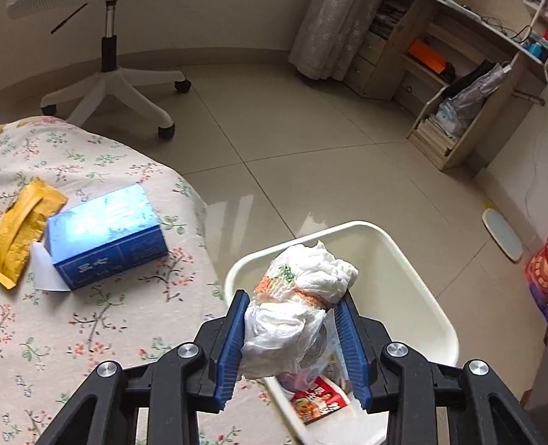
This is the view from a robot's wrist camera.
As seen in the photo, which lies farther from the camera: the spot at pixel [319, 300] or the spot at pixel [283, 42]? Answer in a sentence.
The farther one is the spot at pixel [283, 42].
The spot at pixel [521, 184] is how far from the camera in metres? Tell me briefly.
About 0.945 meters from the camera.
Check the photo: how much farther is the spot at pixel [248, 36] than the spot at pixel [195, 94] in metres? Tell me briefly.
Looks like 0.209 meters.
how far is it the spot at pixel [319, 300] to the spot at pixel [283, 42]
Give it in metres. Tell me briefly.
Around 1.537 meters.
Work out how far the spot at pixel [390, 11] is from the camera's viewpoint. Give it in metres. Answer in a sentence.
I'd say 1.057 meters.
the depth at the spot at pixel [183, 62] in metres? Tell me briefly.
Close to 1.109 meters.
